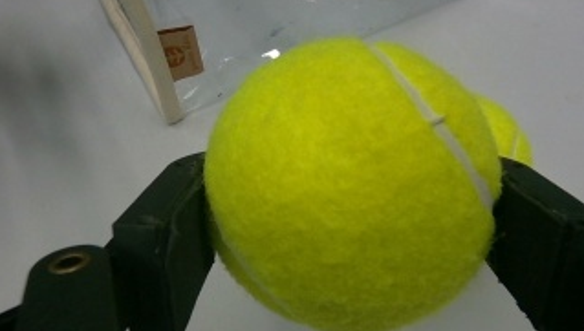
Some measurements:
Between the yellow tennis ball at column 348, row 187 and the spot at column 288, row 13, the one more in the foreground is the yellow tennis ball at column 348, row 187.
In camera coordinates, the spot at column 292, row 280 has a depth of seven centimetres.
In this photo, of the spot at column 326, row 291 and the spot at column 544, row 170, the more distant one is the spot at column 544, row 170.
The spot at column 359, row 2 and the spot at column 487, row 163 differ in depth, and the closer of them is the spot at column 487, row 163.
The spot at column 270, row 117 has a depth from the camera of seven centimetres.
